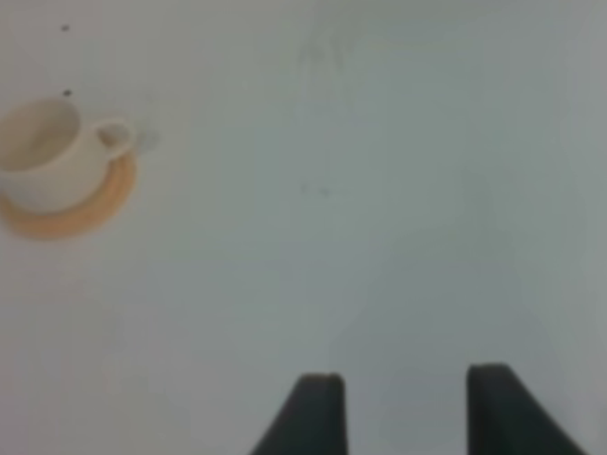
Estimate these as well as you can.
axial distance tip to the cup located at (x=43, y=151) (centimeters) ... 35.3
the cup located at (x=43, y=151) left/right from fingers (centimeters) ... left 17.5
